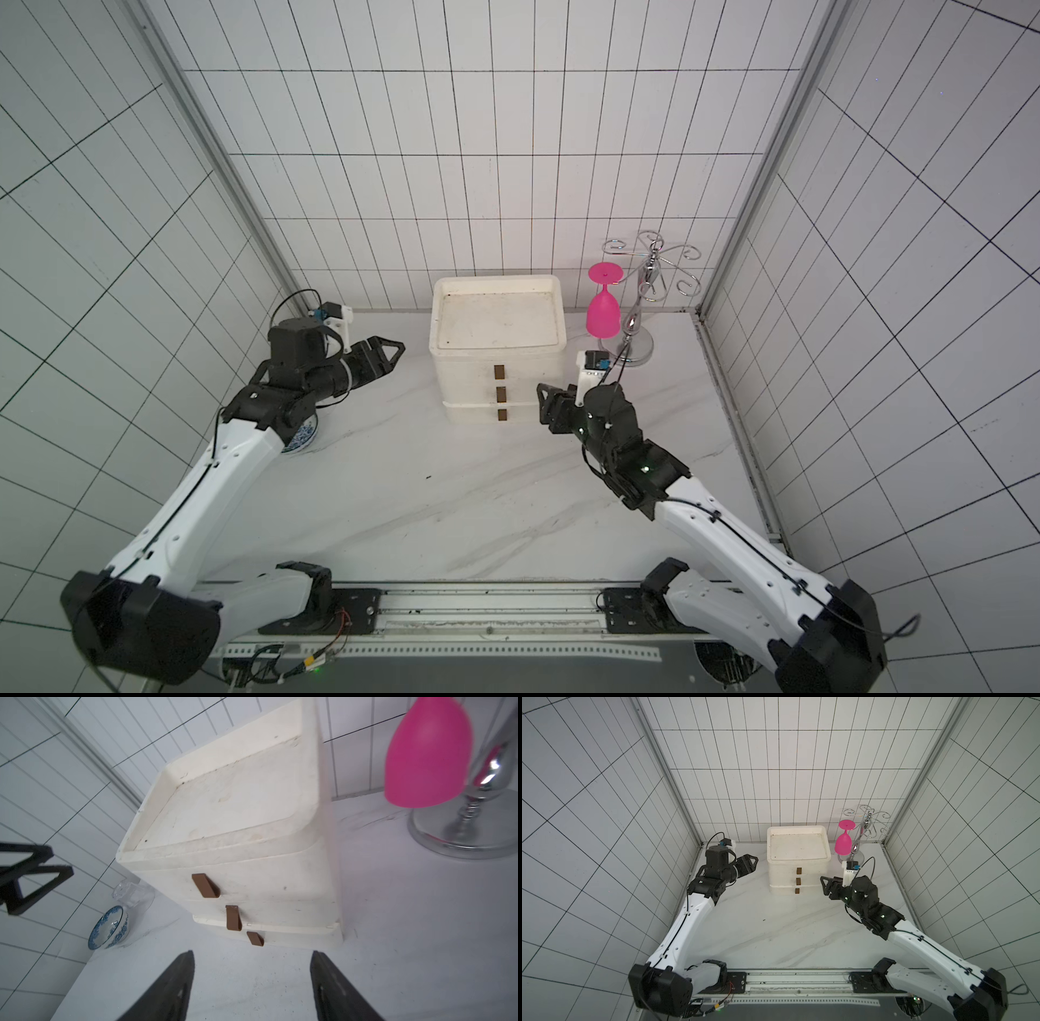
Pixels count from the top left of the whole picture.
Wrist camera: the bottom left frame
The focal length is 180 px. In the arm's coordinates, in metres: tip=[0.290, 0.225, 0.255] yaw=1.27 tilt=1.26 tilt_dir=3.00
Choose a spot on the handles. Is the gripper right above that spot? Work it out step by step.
Handles: at (234, 919)
Where the gripper would land: (326, 1015)
Offset right in the picture ≈ -0.080 m
Offset up in the picture ≈ 0.089 m
Picture right, in the arm's axes = (cos(yaw), sin(yaw)) = (cos(1.27), sin(1.27)) = (0.296, 0.955)
Picture up, in the arm's axes = (-sin(yaw), cos(yaw)) = (-0.955, 0.296)
Move = offset right * picture right + offset up * picture up = -0.080 * (0.296, 0.955) + 0.089 * (-0.955, 0.296) = (-0.109, -0.050) m
New position = tip + move = (0.290, 0.225) + (-0.109, -0.050) = (0.181, 0.175) m
Length of the move = sqrt((-0.109)^2 + (-0.050)^2) = 0.120 m
Lined up (within 0.02 m)? 0.120 >= 0.02, so no
